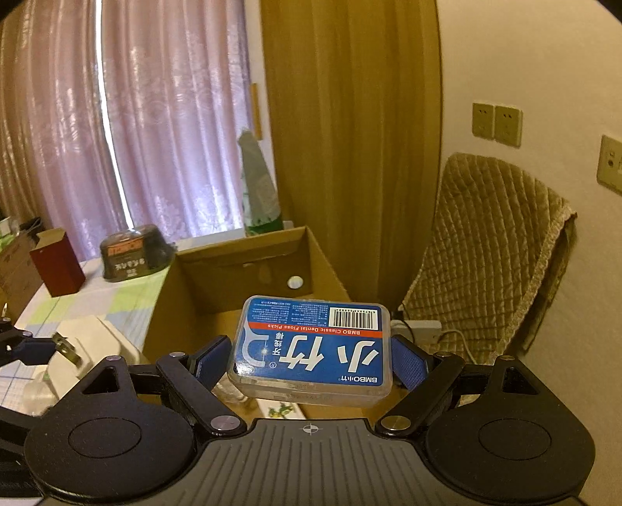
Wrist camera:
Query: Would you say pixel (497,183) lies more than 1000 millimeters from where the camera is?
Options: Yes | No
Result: No
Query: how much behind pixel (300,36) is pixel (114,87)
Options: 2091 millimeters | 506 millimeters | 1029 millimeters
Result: 506 millimeters
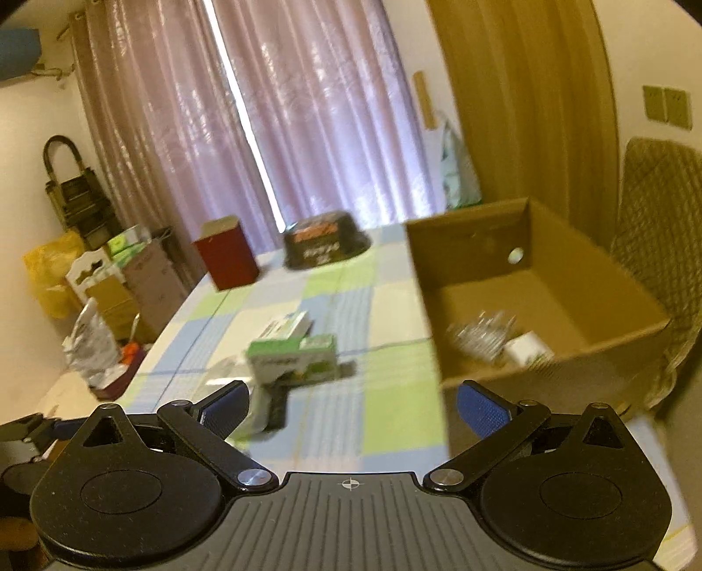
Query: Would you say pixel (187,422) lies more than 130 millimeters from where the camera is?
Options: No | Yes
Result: No
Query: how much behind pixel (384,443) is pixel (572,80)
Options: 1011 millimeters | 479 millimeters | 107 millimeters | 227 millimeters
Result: 227 millimeters
